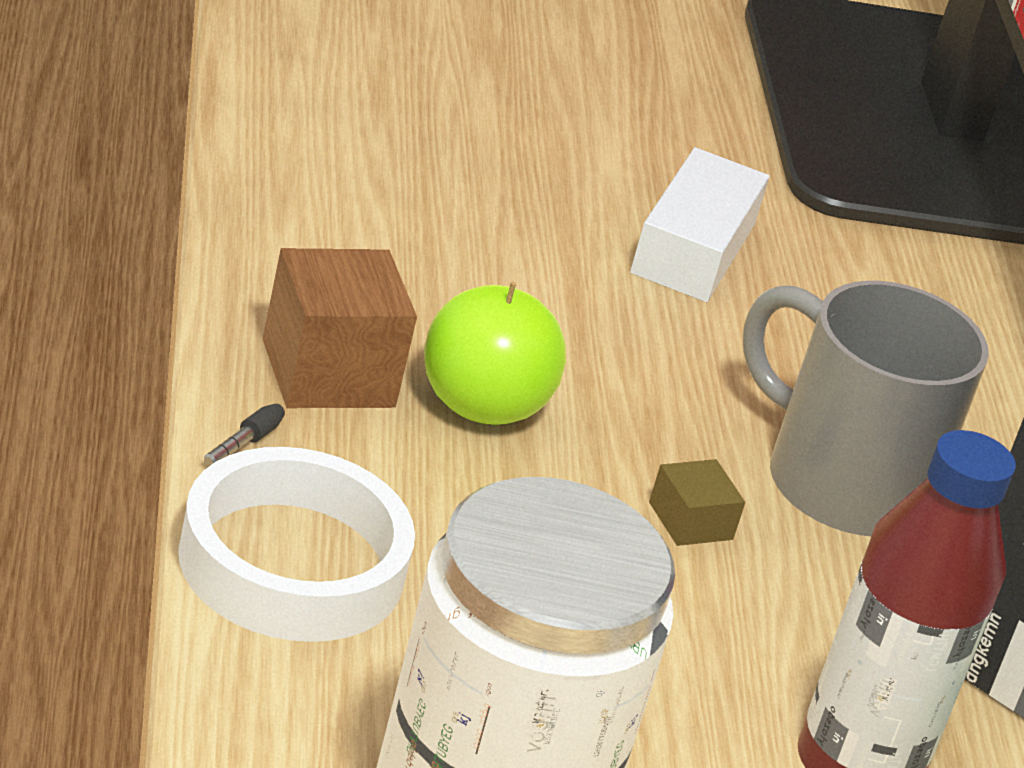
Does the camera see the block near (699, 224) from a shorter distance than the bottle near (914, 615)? no
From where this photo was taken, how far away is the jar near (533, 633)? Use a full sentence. In this image, the depth of the jar near (533, 633) is roughly 1.04 metres.
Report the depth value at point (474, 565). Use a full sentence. From where the picture was taken, point (474, 565) is about 1.05 metres away.
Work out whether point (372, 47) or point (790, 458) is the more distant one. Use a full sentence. Comparing point (372, 47) with point (790, 458), the object at greater depth is point (372, 47).
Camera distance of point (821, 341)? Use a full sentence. The picture puts point (821, 341) at a depth of 1.31 metres.
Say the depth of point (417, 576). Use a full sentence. Judging by eye, point (417, 576) is 1.25 metres from the camera.
